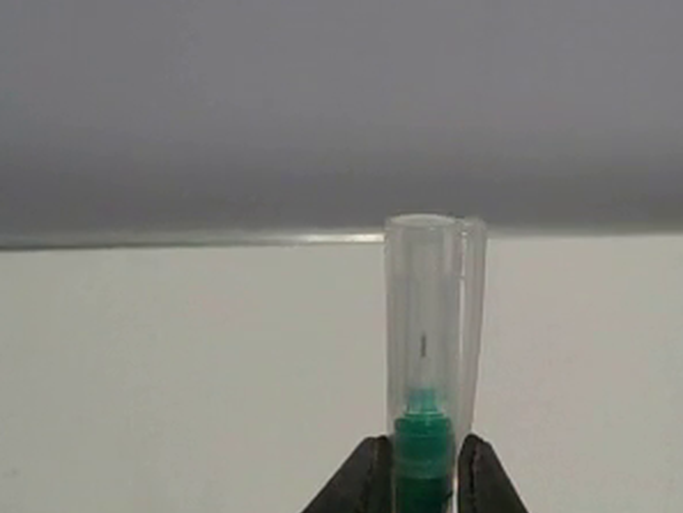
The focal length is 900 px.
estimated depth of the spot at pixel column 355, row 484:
12 centimeters
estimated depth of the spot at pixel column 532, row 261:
54 centimeters
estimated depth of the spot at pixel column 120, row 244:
53 centimeters
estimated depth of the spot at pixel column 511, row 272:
53 centimeters
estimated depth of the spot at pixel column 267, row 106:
52 centimeters
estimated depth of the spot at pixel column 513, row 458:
45 centimeters
